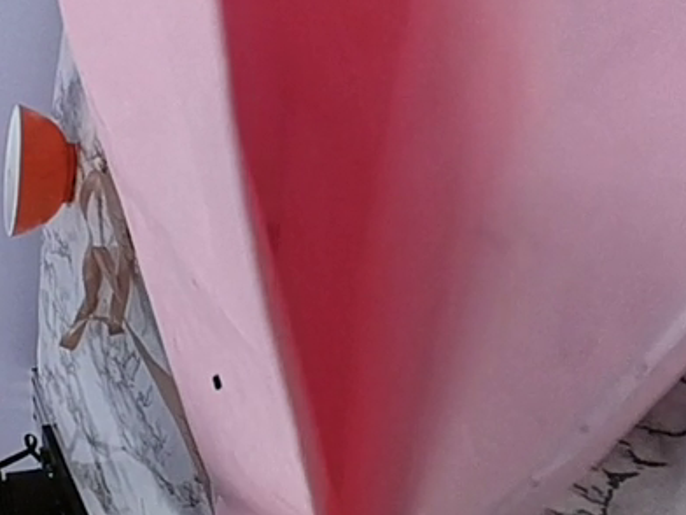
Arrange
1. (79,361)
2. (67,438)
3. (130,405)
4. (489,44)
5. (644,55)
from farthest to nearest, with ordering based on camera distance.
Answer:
(67,438), (79,361), (130,405), (489,44), (644,55)

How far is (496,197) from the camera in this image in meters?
0.12

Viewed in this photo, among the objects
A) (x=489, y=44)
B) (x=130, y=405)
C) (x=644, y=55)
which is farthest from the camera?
(x=130, y=405)

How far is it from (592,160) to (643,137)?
0.01 metres

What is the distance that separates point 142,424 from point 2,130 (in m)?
0.48

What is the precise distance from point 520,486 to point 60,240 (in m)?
0.55

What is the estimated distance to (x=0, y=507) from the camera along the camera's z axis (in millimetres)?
511

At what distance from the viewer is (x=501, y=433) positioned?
0.366 ft

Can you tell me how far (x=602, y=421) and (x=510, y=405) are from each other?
0.061ft

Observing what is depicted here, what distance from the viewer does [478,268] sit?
0.393 feet

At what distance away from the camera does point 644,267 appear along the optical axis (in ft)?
0.32

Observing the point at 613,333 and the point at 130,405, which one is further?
the point at 130,405

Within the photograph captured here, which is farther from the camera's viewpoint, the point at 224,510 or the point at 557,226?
the point at 224,510

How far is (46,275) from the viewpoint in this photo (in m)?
0.63

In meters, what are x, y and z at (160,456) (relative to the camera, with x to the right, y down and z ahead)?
(-0.105, 0.113, 0.322)

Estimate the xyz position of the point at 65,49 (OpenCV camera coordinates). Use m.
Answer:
(-0.302, -0.226, 0.586)

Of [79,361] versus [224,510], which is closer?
[224,510]

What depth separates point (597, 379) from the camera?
0.10 meters

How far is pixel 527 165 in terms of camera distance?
0.375 ft

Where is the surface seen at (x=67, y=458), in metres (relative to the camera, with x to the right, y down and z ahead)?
(-0.288, 0.209, 0.564)

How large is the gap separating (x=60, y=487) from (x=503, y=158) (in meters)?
0.61

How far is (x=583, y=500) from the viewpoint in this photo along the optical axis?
117 mm

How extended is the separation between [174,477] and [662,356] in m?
0.27
